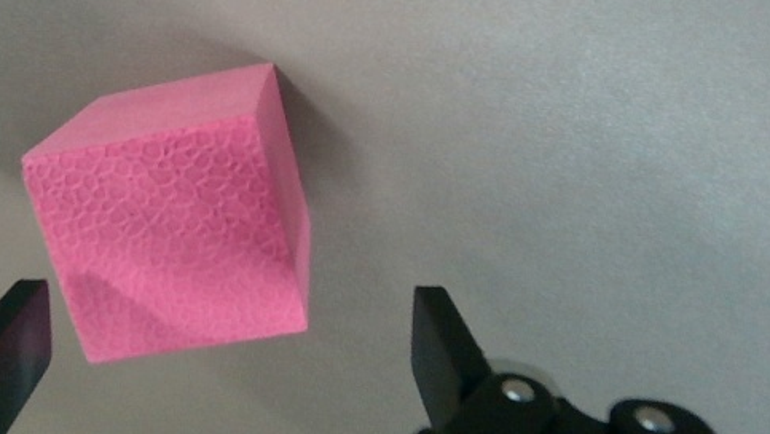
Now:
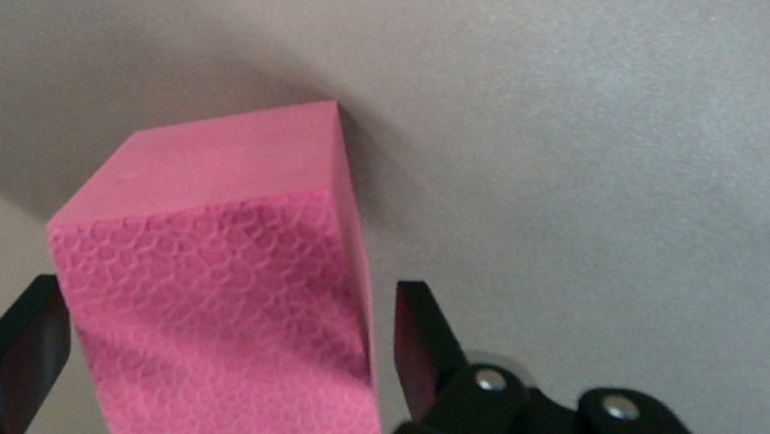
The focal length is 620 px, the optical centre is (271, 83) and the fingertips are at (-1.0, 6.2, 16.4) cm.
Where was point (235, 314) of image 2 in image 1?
[181, 226]
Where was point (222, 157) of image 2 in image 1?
[170, 104]
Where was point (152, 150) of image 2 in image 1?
[113, 106]
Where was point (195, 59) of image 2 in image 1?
[150, 31]
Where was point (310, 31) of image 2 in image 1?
[248, 3]
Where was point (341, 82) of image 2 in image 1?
[277, 47]
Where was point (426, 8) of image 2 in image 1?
out of view
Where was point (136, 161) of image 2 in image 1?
[98, 114]
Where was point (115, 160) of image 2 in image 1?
[81, 115]
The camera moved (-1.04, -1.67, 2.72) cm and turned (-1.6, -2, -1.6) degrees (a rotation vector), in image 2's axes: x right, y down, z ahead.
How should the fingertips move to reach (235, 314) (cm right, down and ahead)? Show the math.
Same point in image 1: (181, 226)
Lens distortion: small
With the camera's turn undone = (181, 226) rotated by (1.6, 2, 1.6) degrees = (200, 205)
Parallax in y = 205 - 314 = -109 px
Pixels from centre = 205 - 83 = 122 px
Depth = (focal length * move down - pixels from centre * move ahead) / parallax = (620 * (-1.67) - 122 * 2.72) / (-109) = (-1035.4 - 331.84) / (-109) = -1367.24 / (-109) = 12.5 cm
Right of the camera = (x - centre x) * depth / focal length = (235 - 271) * 12.5 / 620 = -0.7 cm
Down from the camera = (y - centre y) * depth / focal length = (314 - 83) * 12.5 / 620 = 4.7 cm
From the fingertips = (right, down, depth) - fingertips = (-0.7, 4.7, 12.5) - (-1.0, 6.2, 16.4) = (0.3, -1.5, -3.9) cm
Between the fingers? no
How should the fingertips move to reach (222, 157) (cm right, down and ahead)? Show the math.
Same point in image 1: (170, 104)
Lens distortion: small
With the camera's turn undone = (170, 104) rotated by (1.6, 2, 1.6) degrees = (192, 84)
Parallax in y = 84 - 157 = -73 px
Pixels from centre = 84 - 83 = 1 px
Depth = (focal length * move down - pixels from centre * move ahead) / parallax = (620 * (-1.67) - 1 * 2.72) / (-73) = (-1035.4 - 2.72) / (-73) = -1038.12 / (-73) = 14.2 cm
Right of the camera = (x - centre x) * depth / focal length = (222 - 271) * 14.2 / 620 = -1.1 cm
Down from the camera = (y - centre y) * depth / focal length = (157 - 83) * 14.2 / 620 = 1.7 cm
From the fingertips = (right, down, depth) - fingertips = (-1.1, 1.7, 14.2) - (-1.0, 6.2, 16.4) = (-0.1, -4.5, -2.2) cm
Between the fingers? no
